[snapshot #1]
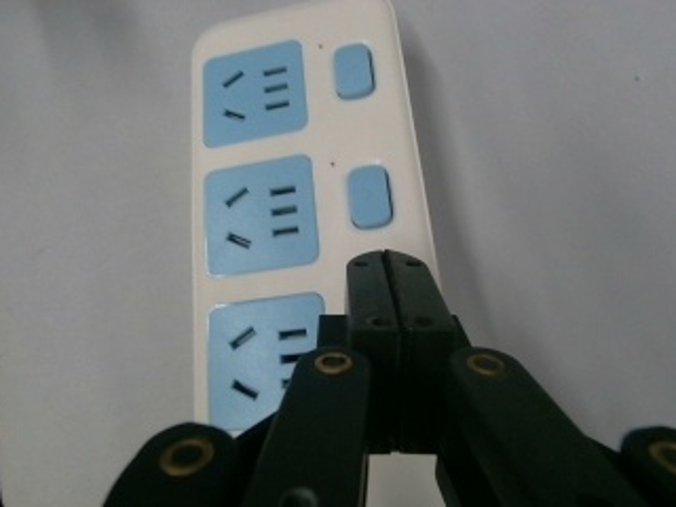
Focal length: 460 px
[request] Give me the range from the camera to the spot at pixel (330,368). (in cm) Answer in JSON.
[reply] {"estimate_cm": 6.8}
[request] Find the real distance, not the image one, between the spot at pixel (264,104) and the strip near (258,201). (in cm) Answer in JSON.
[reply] {"estimate_cm": 3.3}
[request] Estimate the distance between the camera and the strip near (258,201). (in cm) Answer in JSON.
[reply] {"estimate_cm": 13.6}
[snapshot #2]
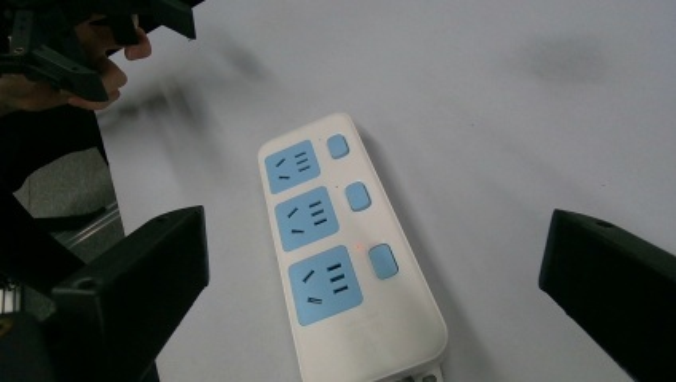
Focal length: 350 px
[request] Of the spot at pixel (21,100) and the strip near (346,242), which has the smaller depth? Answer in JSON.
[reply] {"estimate": "strip near (346,242)"}
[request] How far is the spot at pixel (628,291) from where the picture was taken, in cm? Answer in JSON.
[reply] {"estimate_cm": 6.9}
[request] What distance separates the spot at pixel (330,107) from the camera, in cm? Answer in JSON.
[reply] {"estimate_cm": 29.1}
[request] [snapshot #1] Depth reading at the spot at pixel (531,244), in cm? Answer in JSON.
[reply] {"estimate_cm": 14.6}
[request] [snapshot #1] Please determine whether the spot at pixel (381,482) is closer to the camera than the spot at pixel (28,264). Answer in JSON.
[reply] {"estimate": true}
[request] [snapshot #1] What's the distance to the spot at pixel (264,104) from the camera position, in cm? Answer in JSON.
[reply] {"estimate_cm": 14.5}
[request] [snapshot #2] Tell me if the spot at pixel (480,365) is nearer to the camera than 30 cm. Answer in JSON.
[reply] {"estimate": true}
